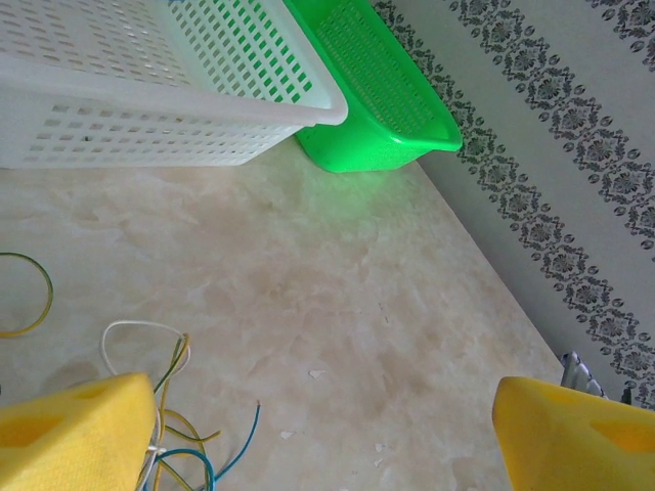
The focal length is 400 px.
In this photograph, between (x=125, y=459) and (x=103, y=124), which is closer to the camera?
(x=125, y=459)

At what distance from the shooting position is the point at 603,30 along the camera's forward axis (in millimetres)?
554

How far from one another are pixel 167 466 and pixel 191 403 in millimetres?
34

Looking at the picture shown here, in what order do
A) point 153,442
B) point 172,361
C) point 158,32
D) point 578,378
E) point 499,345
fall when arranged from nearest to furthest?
point 153,442 → point 172,361 → point 158,32 → point 499,345 → point 578,378

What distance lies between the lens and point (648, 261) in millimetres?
574

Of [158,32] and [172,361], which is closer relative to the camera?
[172,361]

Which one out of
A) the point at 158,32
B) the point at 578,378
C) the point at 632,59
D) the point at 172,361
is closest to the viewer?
the point at 172,361

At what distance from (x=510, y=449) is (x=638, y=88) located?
2.154 feet

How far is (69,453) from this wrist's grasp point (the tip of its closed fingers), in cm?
5.1

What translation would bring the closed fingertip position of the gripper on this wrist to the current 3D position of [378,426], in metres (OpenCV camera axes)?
(0.043, 0.101, 0.213)

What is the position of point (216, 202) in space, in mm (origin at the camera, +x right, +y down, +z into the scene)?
(-84, -38, 325)

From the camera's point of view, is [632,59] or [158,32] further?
[632,59]

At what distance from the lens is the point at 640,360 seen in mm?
600

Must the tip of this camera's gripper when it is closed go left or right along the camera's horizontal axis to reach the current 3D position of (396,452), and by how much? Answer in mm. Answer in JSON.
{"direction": "right", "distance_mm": 57}

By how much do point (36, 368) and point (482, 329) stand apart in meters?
0.458

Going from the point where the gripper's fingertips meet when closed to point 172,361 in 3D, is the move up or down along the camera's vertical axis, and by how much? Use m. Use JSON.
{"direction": "down", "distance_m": 0.031}

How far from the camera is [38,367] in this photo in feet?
0.627

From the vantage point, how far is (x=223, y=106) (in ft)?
0.711

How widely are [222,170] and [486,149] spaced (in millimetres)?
498

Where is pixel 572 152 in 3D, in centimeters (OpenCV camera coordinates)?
(38.1, -14.5, 60.3)

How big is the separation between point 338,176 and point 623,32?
0.450 meters

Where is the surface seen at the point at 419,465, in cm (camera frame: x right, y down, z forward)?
(7.7, 16.9, 31.1)

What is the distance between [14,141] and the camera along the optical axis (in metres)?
0.201

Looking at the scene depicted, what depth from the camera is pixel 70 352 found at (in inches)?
7.99

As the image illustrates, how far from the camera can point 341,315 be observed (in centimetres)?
34.8

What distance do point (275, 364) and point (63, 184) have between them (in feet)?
0.587

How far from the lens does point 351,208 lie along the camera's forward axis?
454 millimetres
